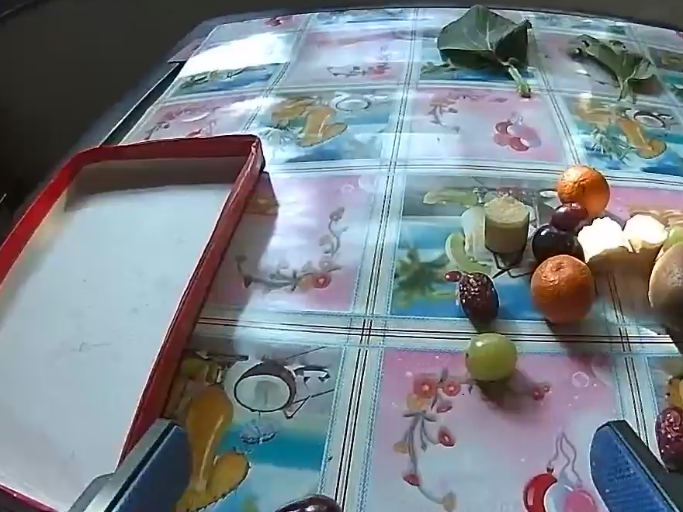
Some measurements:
lens-to-green grape at pixel (489, 354) distance - 22.4 cm
object width the green grape at pixel (489, 354) - 2.5 cm
viewer distance to the red-rimmed tray at pixel (53, 364) - 24.8 cm
